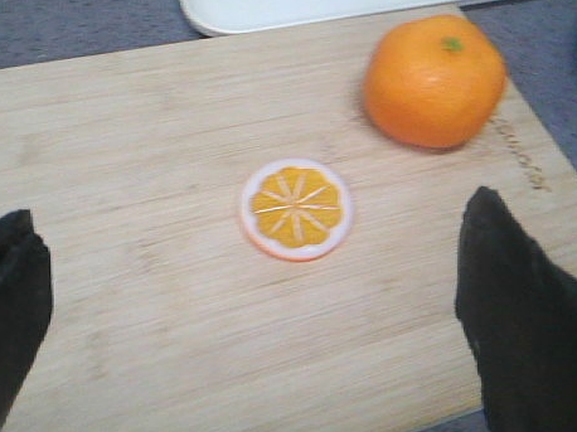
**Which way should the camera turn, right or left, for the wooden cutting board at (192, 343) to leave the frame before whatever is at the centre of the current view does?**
right

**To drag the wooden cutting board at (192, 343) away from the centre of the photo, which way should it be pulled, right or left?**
left

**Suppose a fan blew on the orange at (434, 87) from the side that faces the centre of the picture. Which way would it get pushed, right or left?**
right

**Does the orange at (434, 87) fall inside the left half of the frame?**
no

